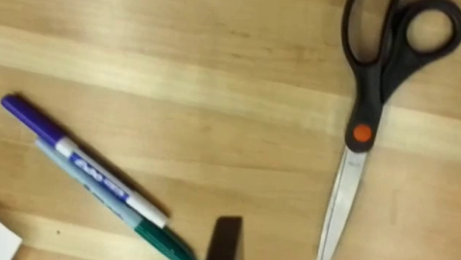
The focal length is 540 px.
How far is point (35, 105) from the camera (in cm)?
36.6
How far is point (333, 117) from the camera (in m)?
0.348
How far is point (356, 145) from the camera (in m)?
0.339
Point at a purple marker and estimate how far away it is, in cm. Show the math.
Location: (15, 105)
Edges: (5, 96), (164, 227)
Span in the image = sqrt((164 - 5)^2 + (227 - 96)^2) = 206 px
Actual span: about 13.6 cm
Distance from the camera = focal length * actual span / span in the image = 540 * 13.6 / 206 = 35.7 cm
